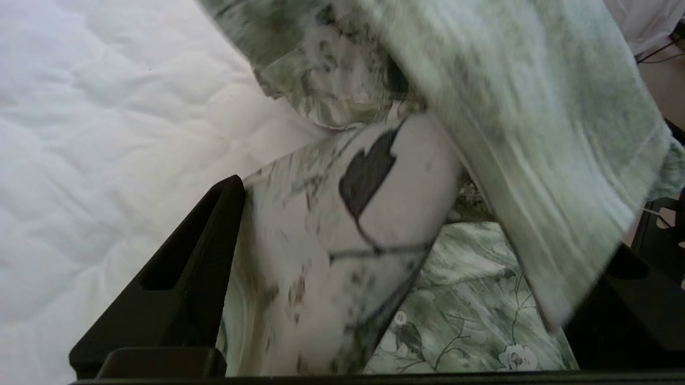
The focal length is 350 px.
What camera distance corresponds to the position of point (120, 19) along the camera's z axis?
0.42 metres

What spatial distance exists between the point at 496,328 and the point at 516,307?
3.0cm

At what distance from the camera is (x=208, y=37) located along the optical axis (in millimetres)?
431

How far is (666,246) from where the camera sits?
40.3cm

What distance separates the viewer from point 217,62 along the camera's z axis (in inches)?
15.95

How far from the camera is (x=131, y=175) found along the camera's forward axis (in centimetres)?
35.1

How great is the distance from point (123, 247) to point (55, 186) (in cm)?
9.1

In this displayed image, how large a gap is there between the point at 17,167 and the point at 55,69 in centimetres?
12.1

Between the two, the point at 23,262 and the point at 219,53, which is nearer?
the point at 23,262

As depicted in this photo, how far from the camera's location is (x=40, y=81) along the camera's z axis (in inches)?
14.24

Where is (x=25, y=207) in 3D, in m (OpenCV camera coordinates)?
(-0.294, 0.007, 0.315)

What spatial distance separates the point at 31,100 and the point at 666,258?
2.386ft

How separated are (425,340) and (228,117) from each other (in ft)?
1.03

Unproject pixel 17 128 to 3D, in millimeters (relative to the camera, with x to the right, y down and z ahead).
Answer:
(-326, -71, 340)

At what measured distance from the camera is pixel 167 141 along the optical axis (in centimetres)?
37.7

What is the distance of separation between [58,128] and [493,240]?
45.6cm

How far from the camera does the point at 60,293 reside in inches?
11.87

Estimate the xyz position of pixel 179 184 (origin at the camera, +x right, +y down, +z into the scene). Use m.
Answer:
(-0.173, -0.016, 0.361)

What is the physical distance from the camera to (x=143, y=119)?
37.9cm
